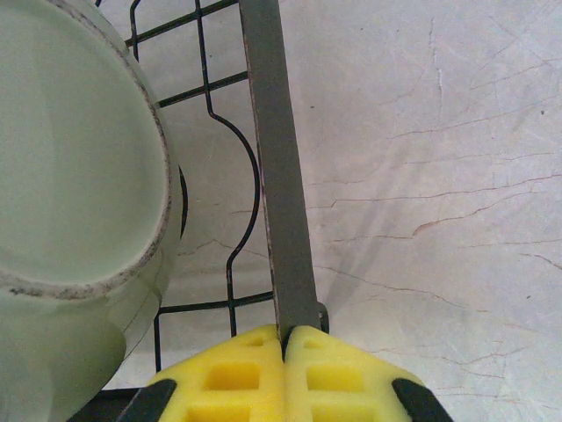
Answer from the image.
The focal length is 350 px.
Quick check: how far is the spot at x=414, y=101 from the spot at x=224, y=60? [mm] 94 millimetres.
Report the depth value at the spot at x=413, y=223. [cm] 13.8 centimetres.
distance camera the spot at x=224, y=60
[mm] 173 millimetres.
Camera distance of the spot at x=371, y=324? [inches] 5.5 inches.
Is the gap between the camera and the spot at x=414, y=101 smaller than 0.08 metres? No.
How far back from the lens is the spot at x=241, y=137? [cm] 16.6 centimetres.
